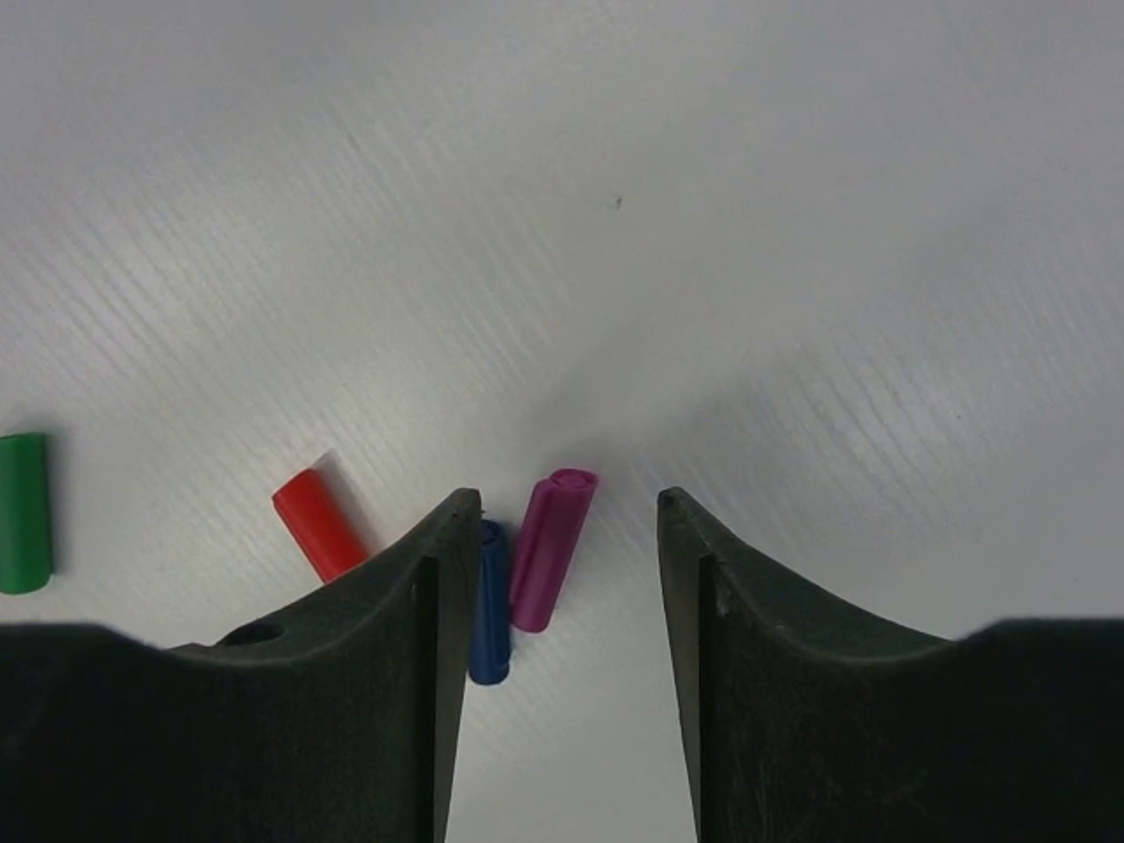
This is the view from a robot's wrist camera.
If the red cap at (306, 504) were moved halfway toward the blue cap at (489, 662), would it then be right of the blue cap at (489, 662) in the camera's view? no
Spin the picture a full turn in its own plane. Which side of the red cap at (306, 504) is the purple cap at (559, 499) on then, right or left? right
